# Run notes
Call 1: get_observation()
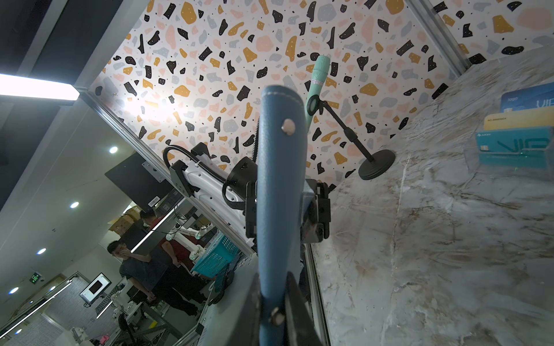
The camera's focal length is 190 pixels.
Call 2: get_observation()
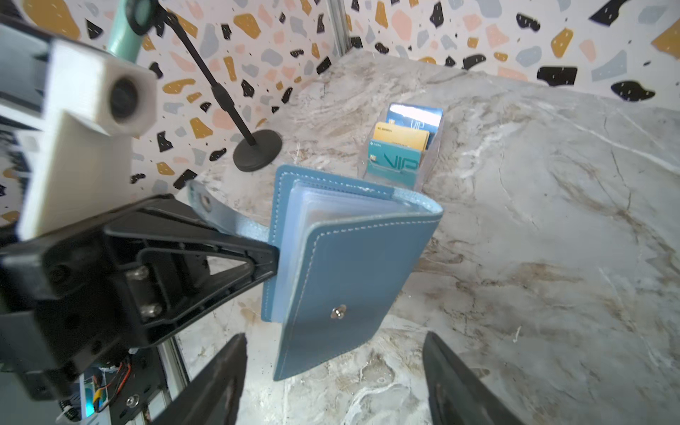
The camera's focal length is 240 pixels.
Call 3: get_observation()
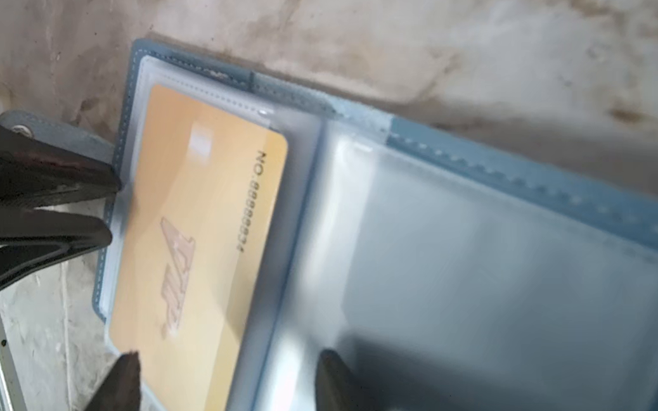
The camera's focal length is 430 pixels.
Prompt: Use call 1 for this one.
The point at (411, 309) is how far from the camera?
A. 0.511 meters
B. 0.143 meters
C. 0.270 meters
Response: C

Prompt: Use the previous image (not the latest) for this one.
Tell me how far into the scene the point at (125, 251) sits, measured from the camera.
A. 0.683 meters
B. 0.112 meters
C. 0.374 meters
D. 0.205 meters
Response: B

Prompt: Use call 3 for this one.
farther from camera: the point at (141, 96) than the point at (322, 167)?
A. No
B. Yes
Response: B

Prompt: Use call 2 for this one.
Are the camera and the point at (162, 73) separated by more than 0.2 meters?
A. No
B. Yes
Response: B

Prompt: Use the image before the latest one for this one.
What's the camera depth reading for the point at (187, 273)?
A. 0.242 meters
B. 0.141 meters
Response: B

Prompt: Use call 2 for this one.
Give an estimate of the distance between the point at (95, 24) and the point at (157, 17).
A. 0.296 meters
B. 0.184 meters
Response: B

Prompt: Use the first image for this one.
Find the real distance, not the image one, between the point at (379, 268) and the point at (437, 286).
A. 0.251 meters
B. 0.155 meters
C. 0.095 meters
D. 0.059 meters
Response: C

